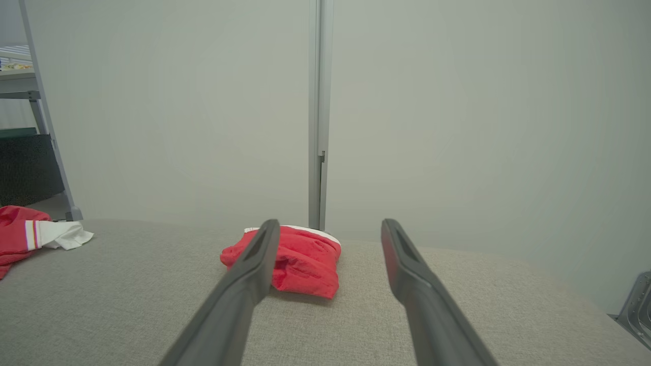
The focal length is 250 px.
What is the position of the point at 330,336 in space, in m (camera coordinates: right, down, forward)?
(0.005, 0.141, 0.266)

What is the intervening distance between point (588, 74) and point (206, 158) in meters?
1.084

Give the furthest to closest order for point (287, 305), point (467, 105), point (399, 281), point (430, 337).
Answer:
point (467, 105) > point (287, 305) > point (399, 281) > point (430, 337)

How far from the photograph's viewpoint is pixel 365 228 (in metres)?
0.815

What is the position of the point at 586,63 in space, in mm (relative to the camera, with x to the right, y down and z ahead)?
(629, -337, 567)

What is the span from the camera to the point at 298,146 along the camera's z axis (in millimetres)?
783

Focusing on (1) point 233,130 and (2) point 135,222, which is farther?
(1) point 233,130

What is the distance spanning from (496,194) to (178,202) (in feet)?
3.415

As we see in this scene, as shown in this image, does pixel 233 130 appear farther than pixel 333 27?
Yes

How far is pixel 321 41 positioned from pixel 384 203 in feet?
1.616

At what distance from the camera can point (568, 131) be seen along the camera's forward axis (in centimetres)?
61.7

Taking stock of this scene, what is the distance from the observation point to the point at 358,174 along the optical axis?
764 millimetres

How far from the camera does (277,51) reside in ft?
2.315

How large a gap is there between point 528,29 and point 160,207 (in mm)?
1236

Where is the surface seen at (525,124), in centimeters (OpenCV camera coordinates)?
(51.8, -20.4, 63.5)

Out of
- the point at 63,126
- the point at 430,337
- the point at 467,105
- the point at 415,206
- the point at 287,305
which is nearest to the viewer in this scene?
the point at 430,337

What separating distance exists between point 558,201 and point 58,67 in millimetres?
1631

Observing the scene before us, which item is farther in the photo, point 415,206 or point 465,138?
point 415,206

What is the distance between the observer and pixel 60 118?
2.851ft

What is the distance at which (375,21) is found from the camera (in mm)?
635

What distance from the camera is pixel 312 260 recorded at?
1.046ft

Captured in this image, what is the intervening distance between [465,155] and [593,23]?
40.6 cm

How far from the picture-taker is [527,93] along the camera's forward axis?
2.014ft
